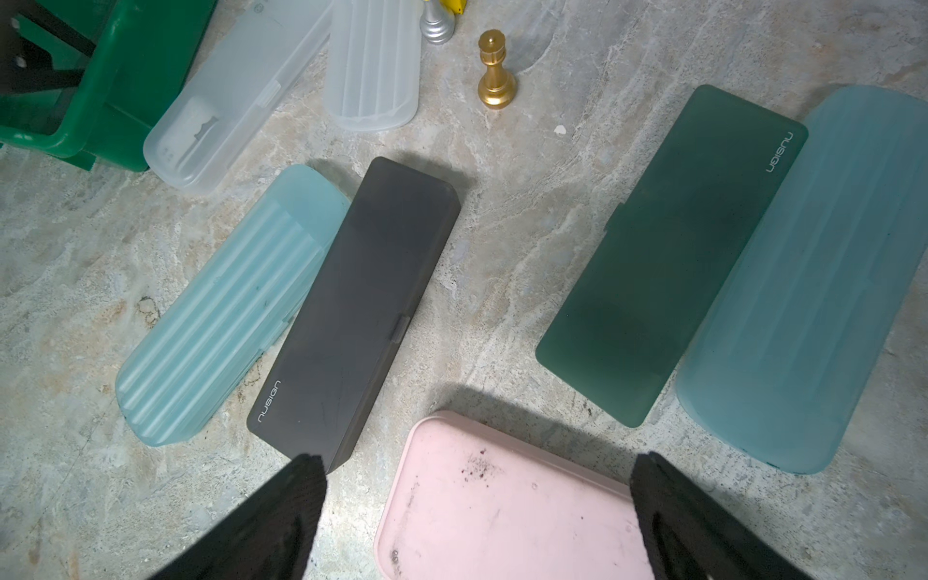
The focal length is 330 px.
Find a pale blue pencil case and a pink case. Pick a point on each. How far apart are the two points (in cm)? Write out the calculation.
Pale blue pencil case: at (233, 311), depth ≈ 24.9 cm
Pink case: at (494, 510), depth ≈ 17.8 cm
Gap in the image plane ≈ 21.7 cm
Depth gap = 24.9 - 17.8 = 7.1 cm
Total distance = sqrt(gap in the image plane^2 + depth gap^2) = sqrt(21.7^2 + 7.1^2) = 22.8 cm
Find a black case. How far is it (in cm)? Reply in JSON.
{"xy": [320, 389], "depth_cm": 21.5}
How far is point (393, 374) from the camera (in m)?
0.233
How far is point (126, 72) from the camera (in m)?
0.280
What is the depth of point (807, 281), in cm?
18.4
